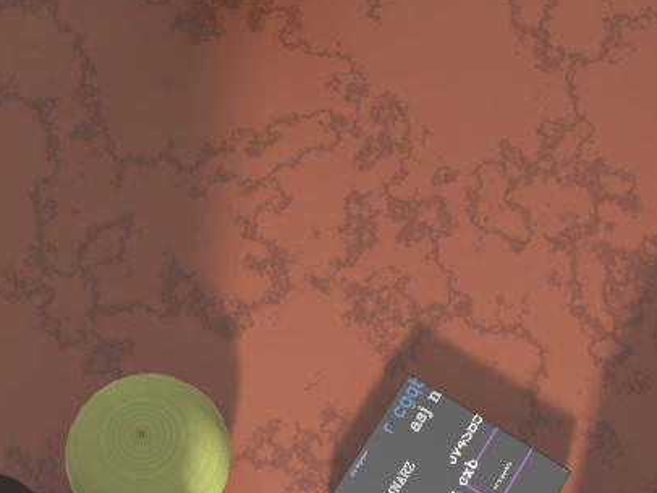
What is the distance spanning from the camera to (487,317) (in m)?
0.75

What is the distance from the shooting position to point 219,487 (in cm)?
67.1

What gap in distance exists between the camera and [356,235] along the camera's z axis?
0.76 meters

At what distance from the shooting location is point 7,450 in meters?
0.72

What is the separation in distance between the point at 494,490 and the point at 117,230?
22.6cm

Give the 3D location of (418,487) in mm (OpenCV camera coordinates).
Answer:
(40, 108, 686)

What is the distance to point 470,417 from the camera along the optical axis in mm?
699

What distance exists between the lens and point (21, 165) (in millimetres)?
772

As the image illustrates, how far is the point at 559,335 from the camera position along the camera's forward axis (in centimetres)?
74.3

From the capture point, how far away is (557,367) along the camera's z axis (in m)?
0.74

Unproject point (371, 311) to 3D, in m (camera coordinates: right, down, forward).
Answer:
(0.021, 0.031, 0.746)

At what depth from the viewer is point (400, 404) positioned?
2.300 feet

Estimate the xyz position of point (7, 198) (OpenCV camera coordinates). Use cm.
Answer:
(-15.8, -2.4, 76.5)
